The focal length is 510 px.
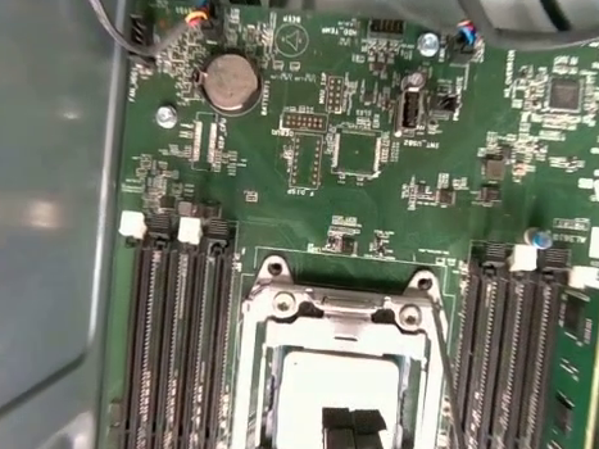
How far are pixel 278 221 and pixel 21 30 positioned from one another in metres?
0.100

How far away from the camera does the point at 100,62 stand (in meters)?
0.176

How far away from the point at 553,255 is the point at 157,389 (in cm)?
15.2

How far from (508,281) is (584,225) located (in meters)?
0.037

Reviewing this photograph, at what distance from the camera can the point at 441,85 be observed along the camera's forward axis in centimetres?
18.4

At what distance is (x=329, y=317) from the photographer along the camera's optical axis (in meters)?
0.185

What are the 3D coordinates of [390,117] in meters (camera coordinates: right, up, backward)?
(0.034, 0.040, -0.186)

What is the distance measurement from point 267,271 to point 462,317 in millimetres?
75

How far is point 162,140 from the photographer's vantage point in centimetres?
19.2

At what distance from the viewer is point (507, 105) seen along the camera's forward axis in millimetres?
183

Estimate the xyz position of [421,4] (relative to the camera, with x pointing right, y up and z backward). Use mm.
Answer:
(48, 87, -197)

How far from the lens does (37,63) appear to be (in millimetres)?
141

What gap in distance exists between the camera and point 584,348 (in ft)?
0.527

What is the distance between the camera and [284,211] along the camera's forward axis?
19.0 centimetres
